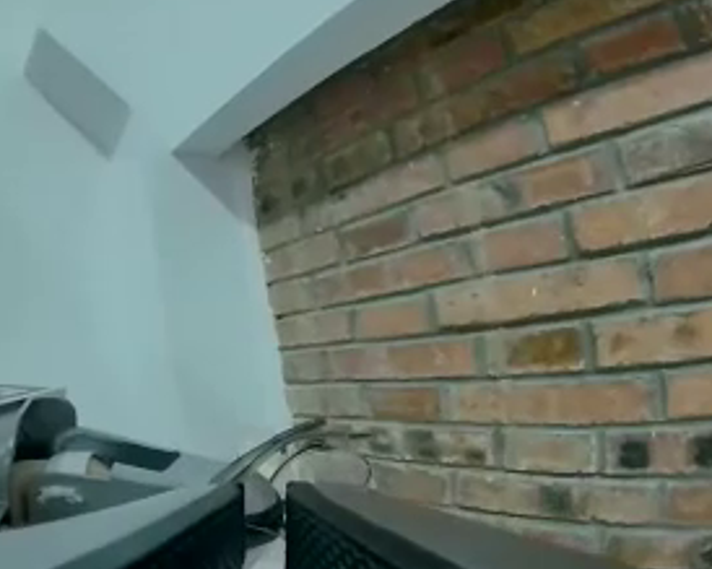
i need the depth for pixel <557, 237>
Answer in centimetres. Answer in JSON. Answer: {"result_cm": 42.8}
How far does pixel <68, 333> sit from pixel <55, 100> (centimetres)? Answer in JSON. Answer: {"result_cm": 42.3}
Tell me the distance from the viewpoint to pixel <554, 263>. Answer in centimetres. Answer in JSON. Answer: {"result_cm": 43.0}
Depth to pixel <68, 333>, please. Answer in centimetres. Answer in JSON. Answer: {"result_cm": 49.8}
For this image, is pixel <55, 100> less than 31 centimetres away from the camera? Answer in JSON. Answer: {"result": false}
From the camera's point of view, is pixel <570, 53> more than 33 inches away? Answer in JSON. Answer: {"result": false}
